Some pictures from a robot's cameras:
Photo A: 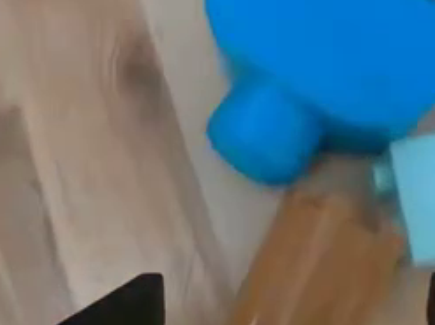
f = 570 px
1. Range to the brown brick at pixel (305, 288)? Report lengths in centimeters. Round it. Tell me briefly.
The brown brick at pixel (305, 288) sits about 12 centimetres away.
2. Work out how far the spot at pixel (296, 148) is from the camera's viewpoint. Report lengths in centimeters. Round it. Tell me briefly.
14 centimetres from the camera.
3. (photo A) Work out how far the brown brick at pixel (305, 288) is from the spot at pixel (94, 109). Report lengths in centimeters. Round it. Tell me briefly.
~8 centimetres
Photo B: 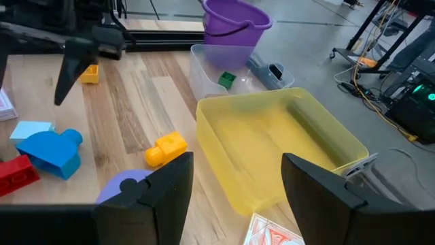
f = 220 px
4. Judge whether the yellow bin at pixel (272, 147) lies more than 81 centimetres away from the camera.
no
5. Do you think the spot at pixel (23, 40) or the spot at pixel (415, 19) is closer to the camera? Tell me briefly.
The spot at pixel (23, 40) sits closer.
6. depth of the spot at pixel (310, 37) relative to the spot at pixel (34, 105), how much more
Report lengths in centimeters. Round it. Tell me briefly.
The spot at pixel (310, 37) is 316 centimetres farther back.
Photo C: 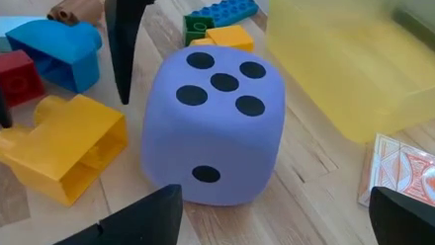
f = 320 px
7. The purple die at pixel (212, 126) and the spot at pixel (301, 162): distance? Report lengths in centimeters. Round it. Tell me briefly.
My estimate is 12 centimetres.
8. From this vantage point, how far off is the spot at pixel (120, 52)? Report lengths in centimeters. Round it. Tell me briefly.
It's roughly 22 centimetres from the lens.
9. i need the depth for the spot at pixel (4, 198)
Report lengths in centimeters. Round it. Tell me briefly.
It's about 21 centimetres away.
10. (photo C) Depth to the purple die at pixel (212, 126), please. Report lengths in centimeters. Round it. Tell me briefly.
17 centimetres from the camera.
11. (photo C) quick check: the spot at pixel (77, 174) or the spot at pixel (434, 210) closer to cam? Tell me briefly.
The spot at pixel (434, 210) is in front.
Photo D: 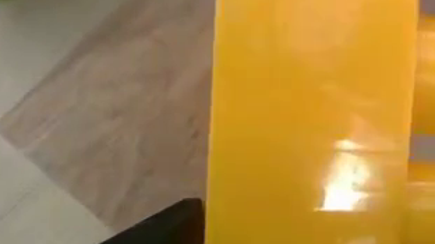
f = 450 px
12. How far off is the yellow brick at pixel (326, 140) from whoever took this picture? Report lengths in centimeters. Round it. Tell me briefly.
Somewhere near 8 centimetres.
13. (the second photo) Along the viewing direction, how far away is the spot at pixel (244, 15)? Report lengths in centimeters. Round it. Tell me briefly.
The spot at pixel (244, 15) sits about 56 centimetres away.
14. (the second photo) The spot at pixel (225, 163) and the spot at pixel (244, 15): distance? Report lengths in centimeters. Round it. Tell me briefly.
Estimated: 42 centimetres.
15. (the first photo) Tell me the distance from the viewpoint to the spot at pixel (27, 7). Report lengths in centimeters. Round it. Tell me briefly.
About 18 centimetres from the camera.
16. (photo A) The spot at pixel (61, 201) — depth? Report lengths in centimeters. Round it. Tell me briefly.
Approximately 17 centimetres.
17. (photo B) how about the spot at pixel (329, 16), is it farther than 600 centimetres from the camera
no
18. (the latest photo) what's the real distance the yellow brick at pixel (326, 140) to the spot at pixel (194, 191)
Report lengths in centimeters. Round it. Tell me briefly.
My estimate is 4 centimetres.
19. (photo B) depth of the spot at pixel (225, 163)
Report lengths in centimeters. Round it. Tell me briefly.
Roughly 30 centimetres from the viewpoint.
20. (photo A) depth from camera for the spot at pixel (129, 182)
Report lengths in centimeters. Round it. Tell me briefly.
Depth: 16 centimetres.
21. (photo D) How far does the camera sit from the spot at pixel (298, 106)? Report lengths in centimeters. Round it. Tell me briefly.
I'd estimate 8 centimetres.
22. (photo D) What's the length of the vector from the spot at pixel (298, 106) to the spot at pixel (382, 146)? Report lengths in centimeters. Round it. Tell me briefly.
~2 centimetres
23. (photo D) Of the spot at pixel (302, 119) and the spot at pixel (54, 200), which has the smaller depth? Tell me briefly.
That would be the spot at pixel (302, 119).
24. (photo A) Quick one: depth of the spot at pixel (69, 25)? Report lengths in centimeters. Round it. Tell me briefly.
Around 18 centimetres.
